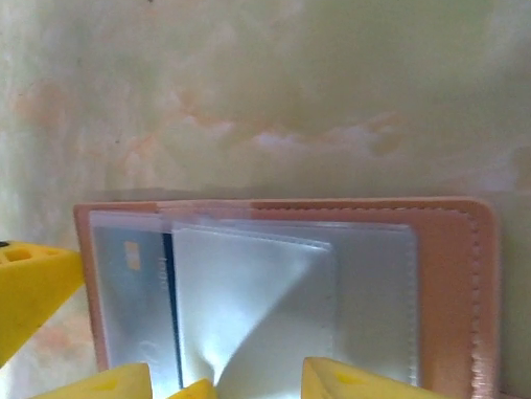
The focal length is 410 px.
<question>Which way to the teal credit card seen at <132, 303> from the tool tip, left or right?</question>
<answer>left</answer>
<question>How far must the end effector move forward until its tips are level with the teal credit card seen at <132, 303>? [mm] Leave out the unit.</question>
<answer>67</answer>
<question>Before grasping the tan-pink card holder seen at <483, 282>, does the gripper need to go left?</question>
<answer>No</answer>
<question>To aim the TCP right at the tan-pink card holder seen at <483, 282>, is that up or down in the image?</question>
<answer>up</answer>
